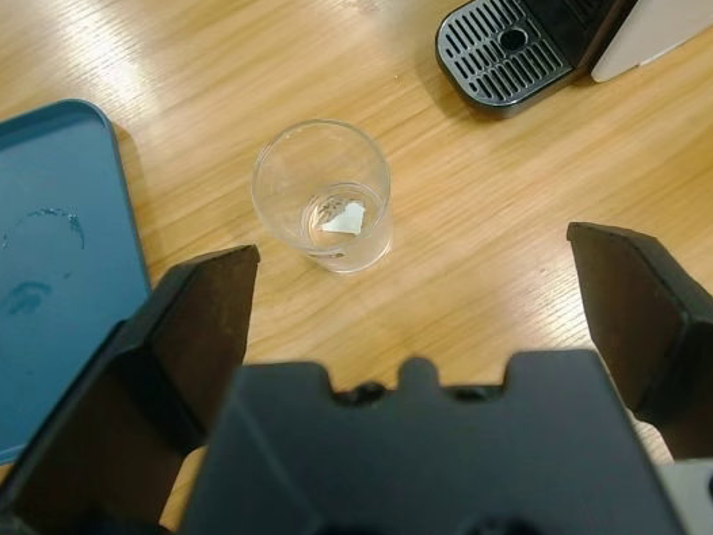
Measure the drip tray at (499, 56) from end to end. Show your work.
Real size ~ 8.1 cm
Opposite edges: (464, 6), (528, 98)
Size in the image = sqrt((528 - 464)**2 + (98 - 6)**2) = 112 px
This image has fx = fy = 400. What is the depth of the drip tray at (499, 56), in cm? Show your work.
Depth = focal length * real size / size in the image = 400 * 8.1 / 112 = 28.9 cm
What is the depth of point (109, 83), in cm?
30.5
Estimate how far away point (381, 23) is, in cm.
31.4
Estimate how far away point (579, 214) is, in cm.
29.0
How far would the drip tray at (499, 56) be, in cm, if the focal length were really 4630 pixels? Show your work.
Depth = focal length * real size / size in the image = 4630 * 8.1 / 112 = 334.8 cm
